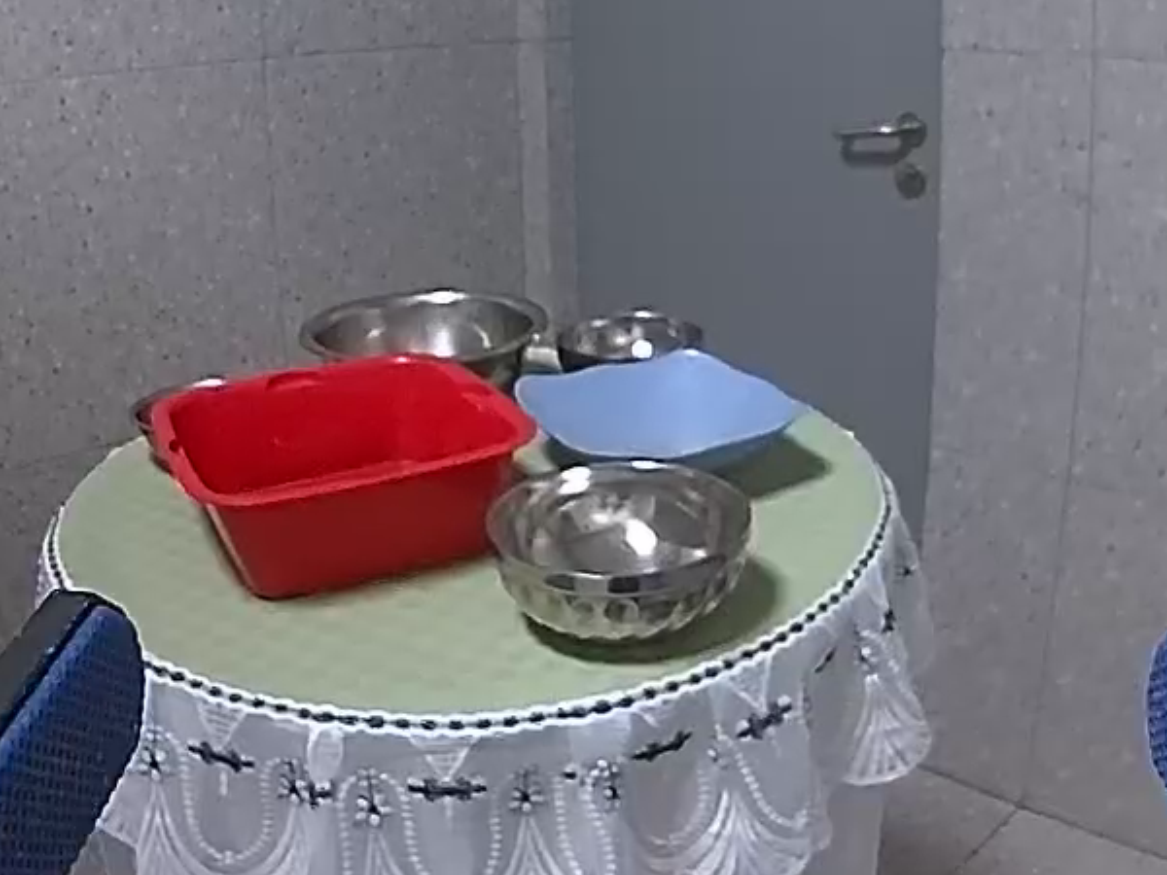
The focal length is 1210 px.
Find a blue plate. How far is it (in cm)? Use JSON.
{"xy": [695, 411], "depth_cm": 89.8}
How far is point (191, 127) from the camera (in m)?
1.863
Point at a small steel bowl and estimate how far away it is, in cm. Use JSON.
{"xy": [619, 551], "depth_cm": 67.5}
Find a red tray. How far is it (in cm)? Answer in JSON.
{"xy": [382, 489], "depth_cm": 73.7}
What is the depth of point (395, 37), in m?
2.148
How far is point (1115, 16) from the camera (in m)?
1.519
